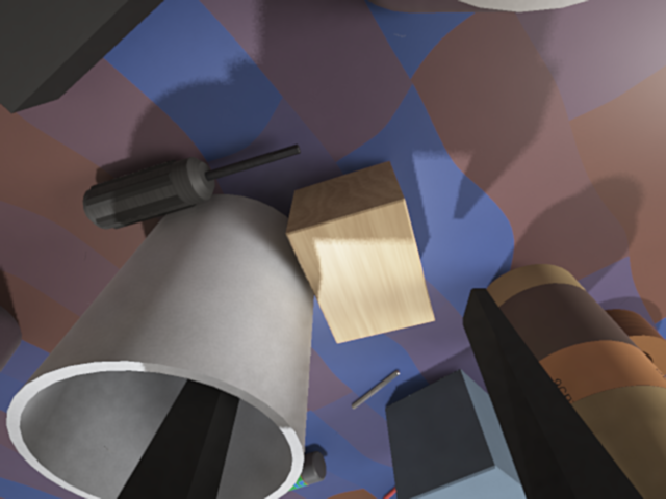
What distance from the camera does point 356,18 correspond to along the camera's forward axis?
122mm

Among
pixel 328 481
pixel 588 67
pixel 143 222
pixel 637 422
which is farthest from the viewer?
pixel 328 481

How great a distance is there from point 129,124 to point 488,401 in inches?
9.34

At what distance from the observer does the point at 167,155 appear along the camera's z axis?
0.15 metres

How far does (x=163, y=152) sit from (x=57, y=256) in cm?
8.1

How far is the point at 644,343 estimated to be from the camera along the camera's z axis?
180 millimetres

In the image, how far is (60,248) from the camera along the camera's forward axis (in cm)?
17.2

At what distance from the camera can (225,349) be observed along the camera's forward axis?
92 millimetres

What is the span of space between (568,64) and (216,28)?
0.12m

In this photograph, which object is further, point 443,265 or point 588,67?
point 443,265

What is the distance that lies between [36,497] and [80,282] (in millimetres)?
258

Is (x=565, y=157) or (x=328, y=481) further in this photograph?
(x=328, y=481)

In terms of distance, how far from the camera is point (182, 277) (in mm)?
108

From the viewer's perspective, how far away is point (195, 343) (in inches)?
3.52

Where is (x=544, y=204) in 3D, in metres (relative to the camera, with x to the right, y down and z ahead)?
(0.093, -0.020, 0.160)

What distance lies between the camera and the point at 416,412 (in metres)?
0.22

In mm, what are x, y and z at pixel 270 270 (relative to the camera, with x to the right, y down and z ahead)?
(-22, 7, 127)
